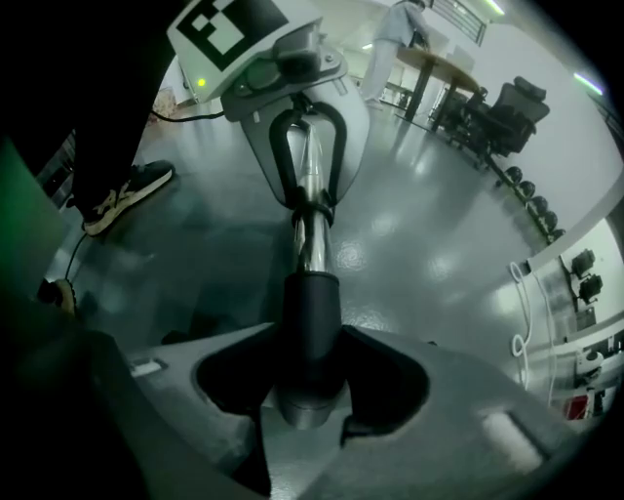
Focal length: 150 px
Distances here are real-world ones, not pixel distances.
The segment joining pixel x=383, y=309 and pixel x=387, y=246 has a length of 4 in.
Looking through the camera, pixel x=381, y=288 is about 7 in away.
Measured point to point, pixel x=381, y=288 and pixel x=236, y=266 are 7 in apart.
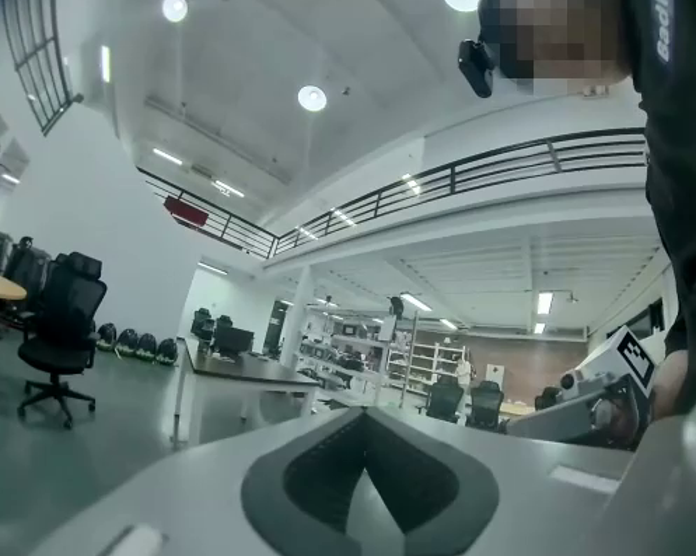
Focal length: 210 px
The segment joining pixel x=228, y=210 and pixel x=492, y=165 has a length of 235 in.
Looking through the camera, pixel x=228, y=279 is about 214 in away.
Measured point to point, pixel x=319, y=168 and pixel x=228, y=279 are 146 in apart.
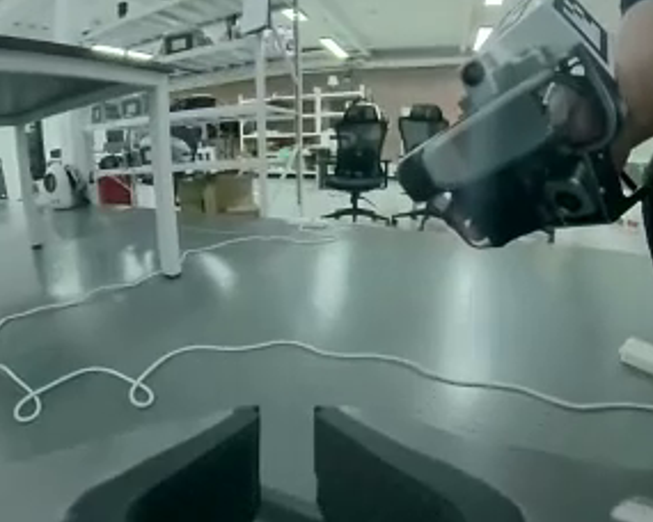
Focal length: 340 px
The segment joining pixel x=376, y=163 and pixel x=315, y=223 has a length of 57 in.
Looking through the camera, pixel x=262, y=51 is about 71 in away.
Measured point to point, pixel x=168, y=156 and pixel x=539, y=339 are 48 in apart.
